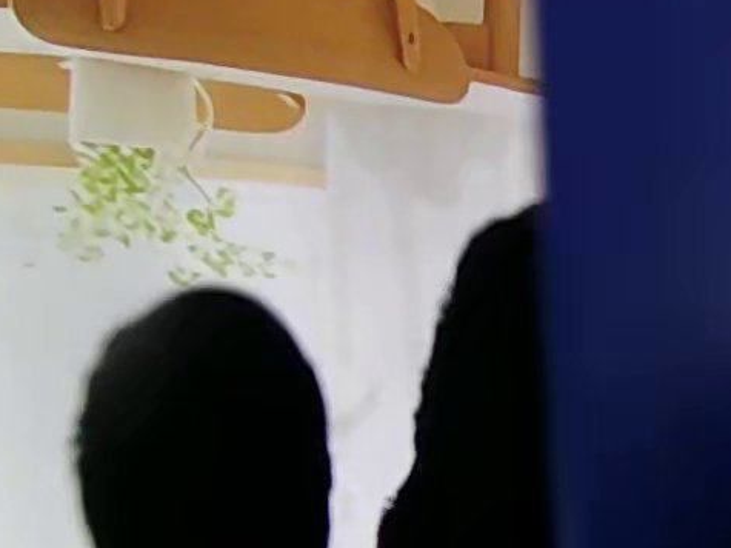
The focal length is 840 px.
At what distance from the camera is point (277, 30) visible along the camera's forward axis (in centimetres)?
38.7

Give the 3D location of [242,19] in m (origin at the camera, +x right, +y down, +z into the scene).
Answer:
(-0.046, -0.104, 0.386)

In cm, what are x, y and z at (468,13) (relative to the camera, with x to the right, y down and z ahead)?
(5.2, -12.3, 41.7)

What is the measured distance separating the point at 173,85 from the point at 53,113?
43 millimetres

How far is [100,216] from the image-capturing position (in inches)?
13.53

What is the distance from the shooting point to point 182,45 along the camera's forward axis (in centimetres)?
37.5

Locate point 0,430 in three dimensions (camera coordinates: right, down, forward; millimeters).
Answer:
(-116, 53, 312)

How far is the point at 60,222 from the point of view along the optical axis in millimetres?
341

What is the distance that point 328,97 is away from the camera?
0.381 meters

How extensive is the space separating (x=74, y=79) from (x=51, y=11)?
0.029 metres

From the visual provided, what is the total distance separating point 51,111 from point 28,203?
3.7 cm

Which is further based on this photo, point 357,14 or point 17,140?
point 357,14

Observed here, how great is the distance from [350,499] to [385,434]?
0.093ft

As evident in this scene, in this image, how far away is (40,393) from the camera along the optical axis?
318mm

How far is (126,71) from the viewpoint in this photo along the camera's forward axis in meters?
0.367

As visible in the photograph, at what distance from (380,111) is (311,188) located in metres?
0.050

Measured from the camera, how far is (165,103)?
1.195 ft

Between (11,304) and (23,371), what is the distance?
24 millimetres

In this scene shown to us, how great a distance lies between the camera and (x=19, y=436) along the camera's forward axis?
1.024 ft
